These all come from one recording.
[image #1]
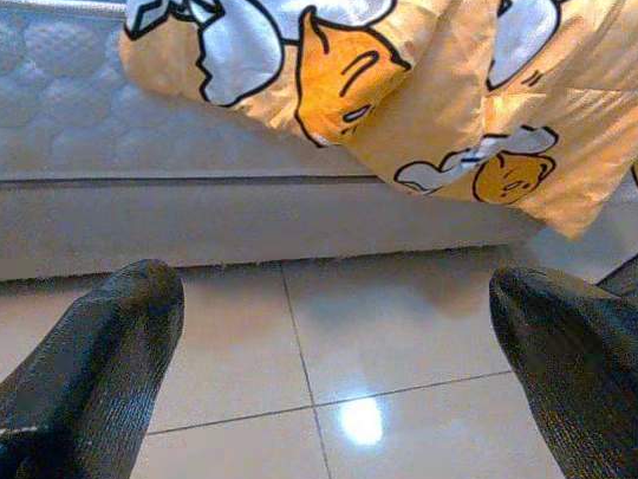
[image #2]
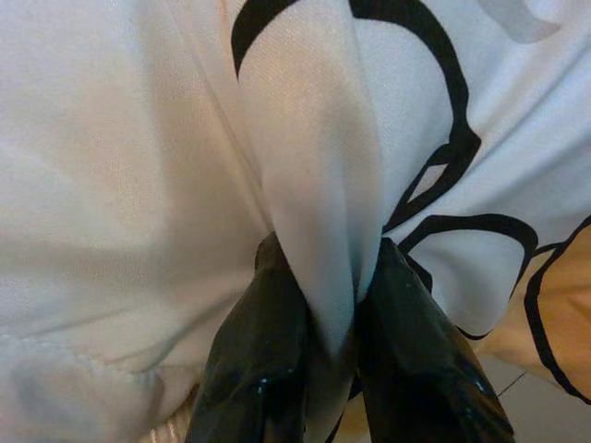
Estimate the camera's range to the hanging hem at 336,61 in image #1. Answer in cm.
The range from the camera to the hanging hem at 336,61 in image #1 is 46.4 cm.
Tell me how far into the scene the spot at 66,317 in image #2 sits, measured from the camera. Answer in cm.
The depth of the spot at 66,317 in image #2 is 8.7 cm.
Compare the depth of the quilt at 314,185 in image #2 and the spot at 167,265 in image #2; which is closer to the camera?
For the quilt at 314,185 in image #2 versus the spot at 167,265 in image #2, closer to the camera is the quilt at 314,185 in image #2.
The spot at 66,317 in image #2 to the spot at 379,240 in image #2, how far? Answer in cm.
From the spot at 66,317 in image #2 to the spot at 379,240 in image #2 it is 7.4 cm.
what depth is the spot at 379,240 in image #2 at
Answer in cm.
The camera sees the spot at 379,240 in image #2 at a depth of 6.8 cm.
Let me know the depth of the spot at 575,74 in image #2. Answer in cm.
From the lens, the spot at 575,74 in image #2 is about 9.2 cm away.
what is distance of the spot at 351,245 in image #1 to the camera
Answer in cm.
As far as I can tell, the spot at 351,245 in image #1 is 89.0 cm from the camera.
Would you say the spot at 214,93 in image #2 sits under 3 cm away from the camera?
no
